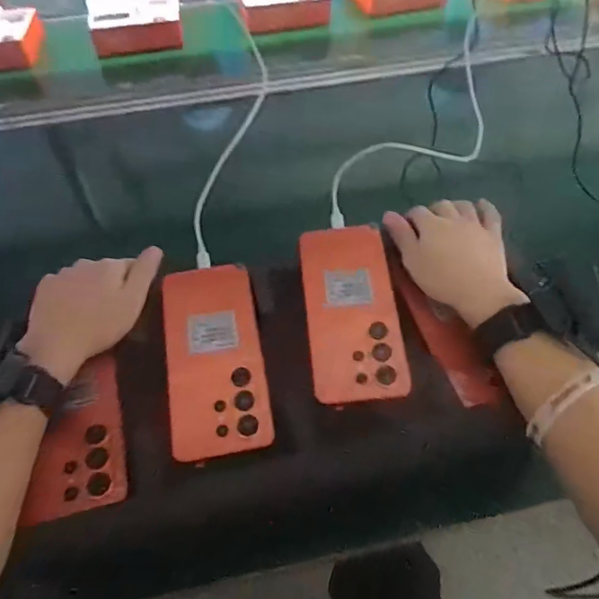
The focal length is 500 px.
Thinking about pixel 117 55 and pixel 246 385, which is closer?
pixel 246 385

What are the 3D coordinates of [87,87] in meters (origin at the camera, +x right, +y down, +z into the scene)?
(-0.530, -0.529, 1.258)

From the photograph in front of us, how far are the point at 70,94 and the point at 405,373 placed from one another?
1.21m

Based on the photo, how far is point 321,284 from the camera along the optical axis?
1.478 ft

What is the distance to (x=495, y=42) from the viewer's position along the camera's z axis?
3.468 feet

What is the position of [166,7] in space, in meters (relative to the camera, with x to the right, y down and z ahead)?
(-0.294, -0.646, 1.115)

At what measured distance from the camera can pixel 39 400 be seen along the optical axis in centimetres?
36.0

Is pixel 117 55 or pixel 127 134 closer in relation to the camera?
pixel 117 55

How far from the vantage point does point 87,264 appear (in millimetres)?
433

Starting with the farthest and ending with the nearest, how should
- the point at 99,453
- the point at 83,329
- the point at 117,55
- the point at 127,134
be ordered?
the point at 127,134
the point at 117,55
the point at 83,329
the point at 99,453

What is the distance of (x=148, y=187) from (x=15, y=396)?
1.55 m

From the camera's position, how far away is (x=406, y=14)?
44.53 inches

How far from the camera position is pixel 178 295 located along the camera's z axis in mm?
443

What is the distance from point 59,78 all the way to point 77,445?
1136 mm

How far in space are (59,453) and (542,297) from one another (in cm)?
37.3

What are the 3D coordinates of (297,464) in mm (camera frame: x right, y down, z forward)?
(-1, 123, 374)

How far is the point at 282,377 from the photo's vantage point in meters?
0.41

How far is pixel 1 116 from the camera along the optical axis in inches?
36.85

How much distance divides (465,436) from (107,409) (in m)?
0.29

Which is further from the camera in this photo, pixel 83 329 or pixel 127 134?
pixel 127 134

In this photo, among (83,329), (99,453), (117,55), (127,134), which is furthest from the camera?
(127,134)

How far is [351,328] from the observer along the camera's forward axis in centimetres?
42.8

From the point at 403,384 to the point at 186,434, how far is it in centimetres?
17.3
